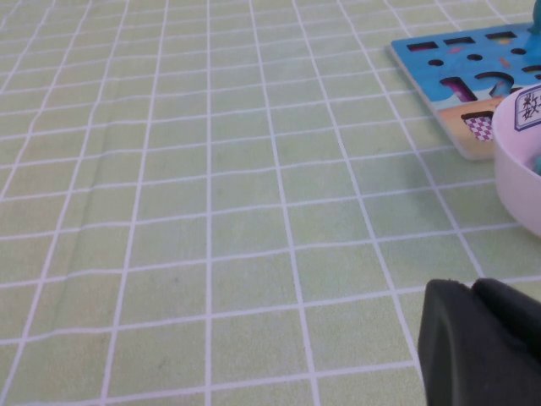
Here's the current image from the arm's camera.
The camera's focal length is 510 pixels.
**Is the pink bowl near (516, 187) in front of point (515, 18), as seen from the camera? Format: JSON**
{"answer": true}

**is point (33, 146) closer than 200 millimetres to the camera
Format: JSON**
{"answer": false}

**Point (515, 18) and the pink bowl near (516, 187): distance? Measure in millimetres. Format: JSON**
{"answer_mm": 327}

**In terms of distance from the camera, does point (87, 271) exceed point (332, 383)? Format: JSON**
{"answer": true}

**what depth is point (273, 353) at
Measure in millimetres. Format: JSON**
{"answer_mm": 262}

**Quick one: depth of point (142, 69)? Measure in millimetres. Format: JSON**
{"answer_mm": 527}

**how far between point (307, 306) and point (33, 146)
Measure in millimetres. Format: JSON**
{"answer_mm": 290}

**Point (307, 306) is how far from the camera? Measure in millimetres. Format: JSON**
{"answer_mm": 282}

